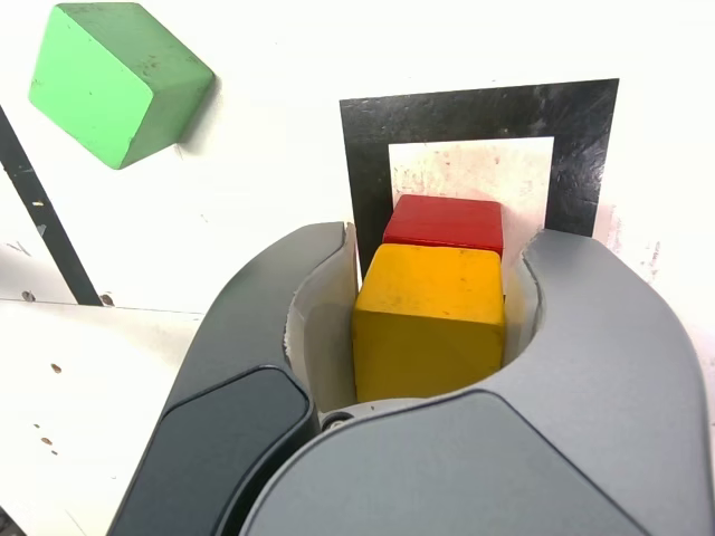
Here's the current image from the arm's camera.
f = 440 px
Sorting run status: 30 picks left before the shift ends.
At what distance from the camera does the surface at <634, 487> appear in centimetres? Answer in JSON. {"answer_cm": 5.0}
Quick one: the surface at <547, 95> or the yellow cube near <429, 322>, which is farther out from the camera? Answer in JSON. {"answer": "surface at <547, 95>"}
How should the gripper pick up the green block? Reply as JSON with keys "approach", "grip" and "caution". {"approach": "from above, with the jaws turned to line up with two opposite faces", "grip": "close on the flat sides with light, even force", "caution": "avoid pinching it by its corners, or it may twist out"}
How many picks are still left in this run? 30 picks
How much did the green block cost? I can't tell its price from a photo.
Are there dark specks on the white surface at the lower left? Yes, a few brownish ones.
